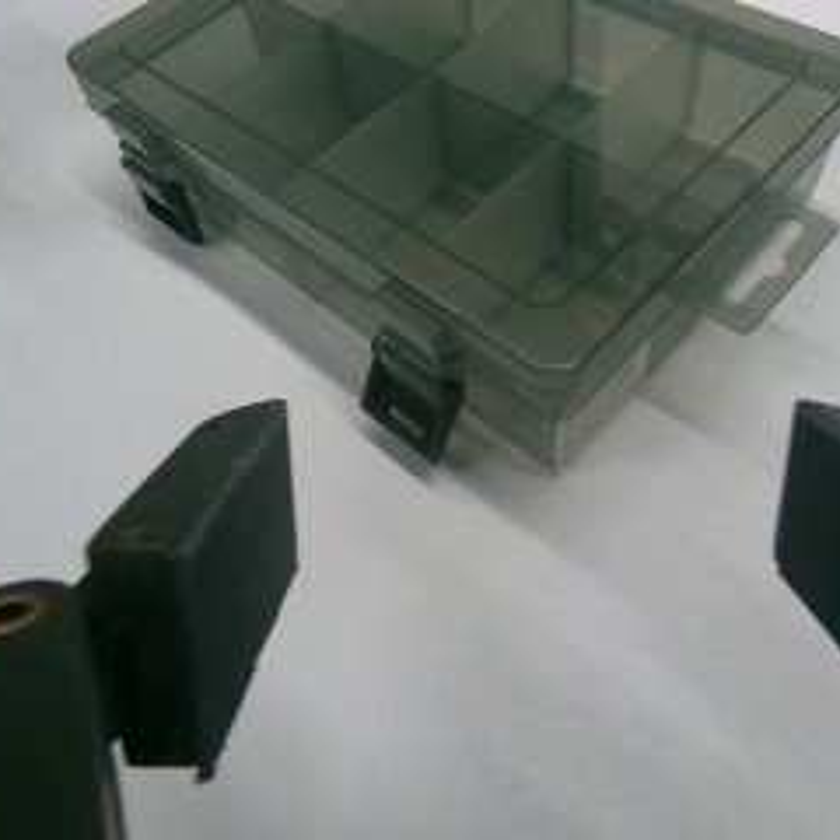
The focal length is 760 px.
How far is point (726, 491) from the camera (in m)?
0.188
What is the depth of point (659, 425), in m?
0.200
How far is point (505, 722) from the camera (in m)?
0.167
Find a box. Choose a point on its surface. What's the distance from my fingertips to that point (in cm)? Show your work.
Where the fingertips would meet: at (527, 463), depth ≈ 11.2 cm
Box: at (600, 201), depth ≈ 20.5 cm
Ahead = object depth − fingertip depth = 20.5 − 11.2 = 9.3 cm
Right of the fingertips ≈ 2.7 cm
Down from the fingertips ≈ -6.5 cm
Straight-line distance = √(ahead² + right² + down²) = √(9.3² + 2.7² + (-6.5)²) = 11.7 cm
